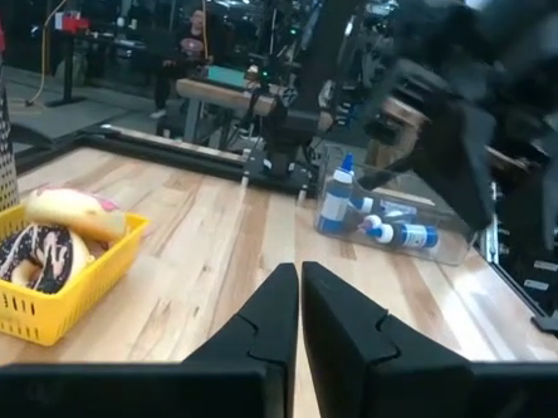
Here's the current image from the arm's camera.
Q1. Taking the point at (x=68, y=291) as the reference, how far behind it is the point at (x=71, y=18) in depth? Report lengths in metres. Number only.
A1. 4.04

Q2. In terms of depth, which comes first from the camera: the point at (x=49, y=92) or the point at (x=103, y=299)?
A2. point at (x=103, y=299)

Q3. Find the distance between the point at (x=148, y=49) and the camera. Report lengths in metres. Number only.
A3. 4.47

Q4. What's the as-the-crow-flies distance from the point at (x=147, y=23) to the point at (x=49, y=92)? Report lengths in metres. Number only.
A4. 1.38

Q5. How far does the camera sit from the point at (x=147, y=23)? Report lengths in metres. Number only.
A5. 4.37

